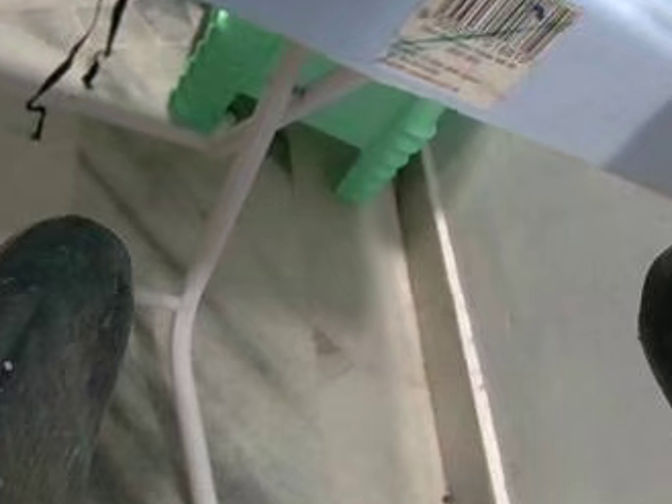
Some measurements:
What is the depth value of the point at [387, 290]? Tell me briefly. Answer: Maybe 110.5 cm.
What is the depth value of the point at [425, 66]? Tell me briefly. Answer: Maybe 18.7 cm.
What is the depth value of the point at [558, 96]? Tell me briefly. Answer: Maybe 20.0 cm.
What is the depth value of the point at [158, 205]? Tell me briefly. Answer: Maybe 95.3 cm.
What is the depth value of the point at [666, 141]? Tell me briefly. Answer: Maybe 21.6 cm.
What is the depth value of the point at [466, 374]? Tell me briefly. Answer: Maybe 100.8 cm.
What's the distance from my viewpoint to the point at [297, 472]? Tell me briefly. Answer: Around 90.7 cm.
